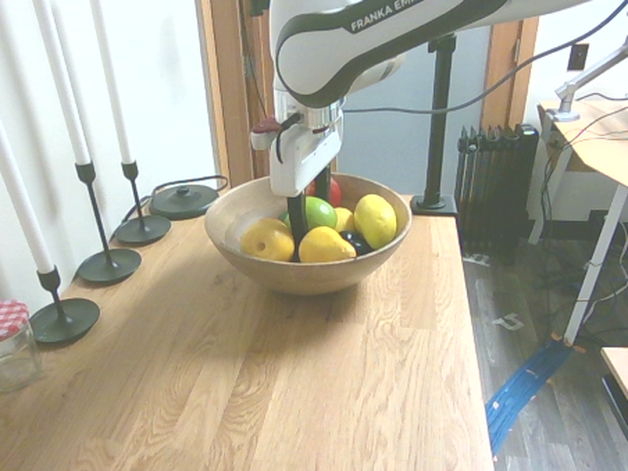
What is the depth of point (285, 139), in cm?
68.9
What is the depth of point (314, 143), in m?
0.755
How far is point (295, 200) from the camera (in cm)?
75.5
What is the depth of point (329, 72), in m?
0.563
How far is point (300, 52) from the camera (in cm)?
56.6
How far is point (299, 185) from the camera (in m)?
0.715
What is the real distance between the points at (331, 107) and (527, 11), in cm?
27.5
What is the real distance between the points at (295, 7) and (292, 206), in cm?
25.5
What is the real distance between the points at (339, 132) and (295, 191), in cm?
18.1
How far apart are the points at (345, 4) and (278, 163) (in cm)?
20.1
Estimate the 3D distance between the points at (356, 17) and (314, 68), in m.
0.065
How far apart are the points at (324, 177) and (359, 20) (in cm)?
32.5
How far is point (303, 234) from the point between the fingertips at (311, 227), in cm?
5.2
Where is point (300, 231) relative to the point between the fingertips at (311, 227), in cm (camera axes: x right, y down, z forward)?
-2.0, 0.7, -5.0
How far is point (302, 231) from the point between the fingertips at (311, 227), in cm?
5.4
